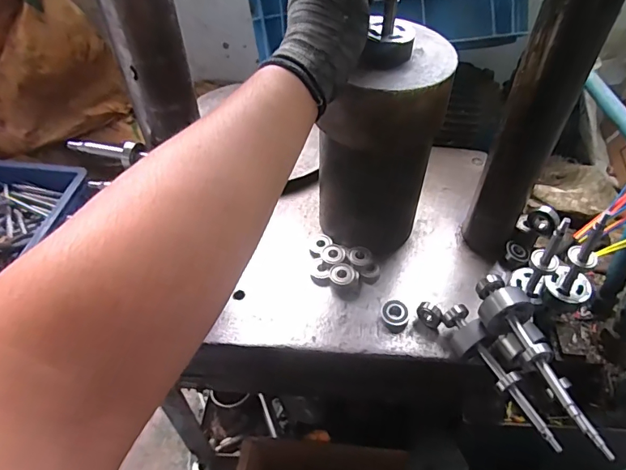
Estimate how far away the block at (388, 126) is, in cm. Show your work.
Opposite edges: (410, 22), (345, 246)
Actual size ≈ 26.8 cm
Size in pixels = √((410 − 345)² + (246 − 22)²) = 233 px
Focal length ≈ 450 px
Distance = focal length × actual size / size in pixels = 450 × 26.8 / 233 = 51.8 cm
